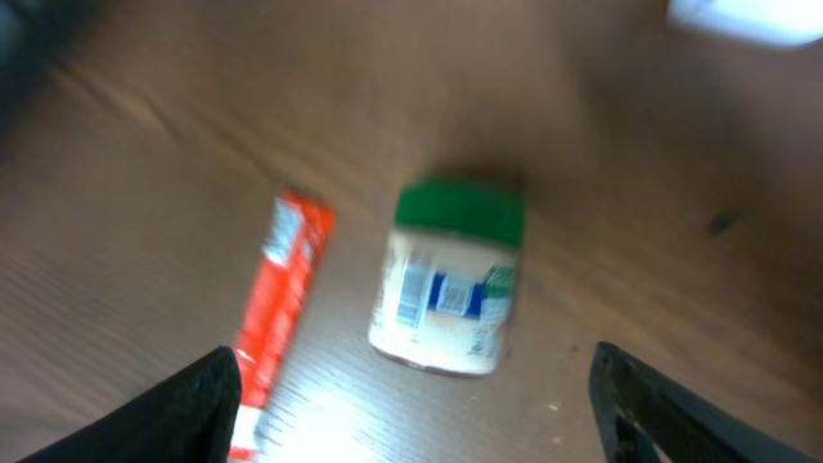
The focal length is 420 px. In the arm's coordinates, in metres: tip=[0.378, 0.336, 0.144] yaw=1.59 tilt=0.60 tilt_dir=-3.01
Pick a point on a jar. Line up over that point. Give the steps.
Jar: pixel (448, 283)
Going straight down, the gripper lands at: (423, 344)
Error right in the image ≈ 0.011 m
Error up in the image ≈ 0.026 m
Image right, in the arm's axes = (cos(yaw), sin(yaw)) = (cos(1.59), sin(1.59)) = (-0.019, 1.000)
Image up, in the arm's axes = (-sin(yaw), cos(yaw)) = (-1.000, -0.019)
Move = error right × image right + error up × image up = 0.011 × (-0.019, 1.000) + 0.026 × (-1.000, -0.019) = (-0.026, 0.011) m
New position = tip + move = (0.378, 0.336) + (-0.026, 0.011) = (0.352, 0.347) m
Length of the move = √((-0.026)² + 0.011²) = 0.028 m
Lined up already (within 0.02 m)? 0.028 ≥ 0.02, so no
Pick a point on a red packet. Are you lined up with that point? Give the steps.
Red packet: pixel (278, 309)
Going straight down, the gripper lands at: (423, 344)
Error right in the image ≈ -0.088 m
Error up in the image ≈ 0.014 m
Image right, in the arm's axes = (cos(yaw), sin(yaw)) = (cos(1.59), sin(1.59)) = (-0.019, 1.000)
Image up, in the arm's axes = (-sin(yaw), cos(yaw)) = (-1.000, -0.019)
Move = error right × image right + error up × image up = -0.088 × (-0.019, 1.000) + 0.014 × (-1.000, -0.019) = (-0.012, -0.088) m
New position = tip + move = (0.378, 0.336) + (-0.012, -0.088) = (0.366, 0.248) m
Length of the move = √((-0.012)² + (-0.088)²) = 0.089 m
Lined up (within 0.02 m)? 0.089 ≥ 0.02, so no
